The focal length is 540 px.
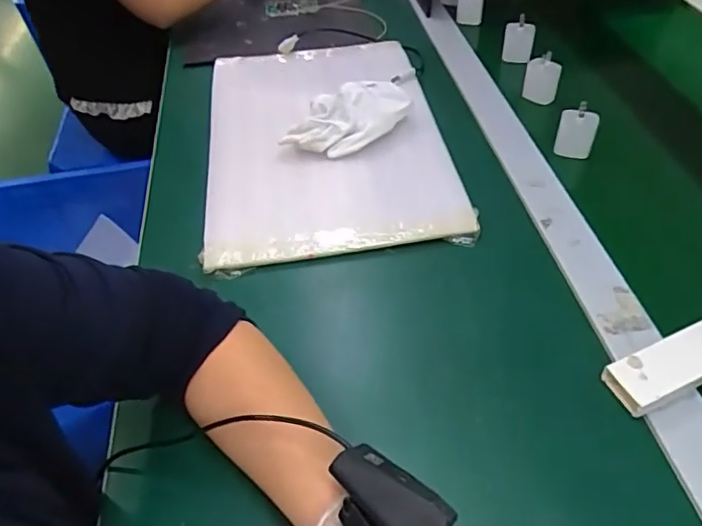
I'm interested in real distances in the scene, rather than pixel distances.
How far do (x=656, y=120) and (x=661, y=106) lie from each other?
0.022 m

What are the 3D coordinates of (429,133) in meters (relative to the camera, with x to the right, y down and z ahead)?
(0.093, -0.152, 0.627)

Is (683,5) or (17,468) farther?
(683,5)

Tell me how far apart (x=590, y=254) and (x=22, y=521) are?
19.13 inches

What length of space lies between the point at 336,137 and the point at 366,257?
0.543ft

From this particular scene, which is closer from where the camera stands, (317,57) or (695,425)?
(695,425)

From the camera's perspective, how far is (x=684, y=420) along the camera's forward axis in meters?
0.398

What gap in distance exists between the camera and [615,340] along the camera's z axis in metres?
0.454

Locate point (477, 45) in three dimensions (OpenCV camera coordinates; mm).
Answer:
(207, -354, 860)

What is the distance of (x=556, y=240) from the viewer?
53.6 cm

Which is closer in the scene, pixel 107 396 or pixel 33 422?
pixel 33 422

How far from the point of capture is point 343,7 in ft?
2.887

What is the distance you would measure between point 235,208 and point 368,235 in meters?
0.258

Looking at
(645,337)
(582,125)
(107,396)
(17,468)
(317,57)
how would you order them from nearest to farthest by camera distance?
(17,468) < (107,396) < (645,337) < (582,125) < (317,57)

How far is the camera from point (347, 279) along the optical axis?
534 millimetres

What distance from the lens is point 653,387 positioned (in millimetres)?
396

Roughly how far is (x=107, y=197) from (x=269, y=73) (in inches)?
15.84

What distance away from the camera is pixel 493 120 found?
0.673 meters

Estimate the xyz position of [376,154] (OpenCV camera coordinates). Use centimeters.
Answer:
(3.0, -12.7, 62.8)

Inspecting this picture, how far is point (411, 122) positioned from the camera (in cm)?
66.0

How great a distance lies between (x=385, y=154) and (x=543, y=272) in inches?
9.10

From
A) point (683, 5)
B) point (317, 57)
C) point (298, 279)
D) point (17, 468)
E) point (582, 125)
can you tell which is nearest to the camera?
point (17, 468)

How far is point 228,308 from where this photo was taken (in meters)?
0.421
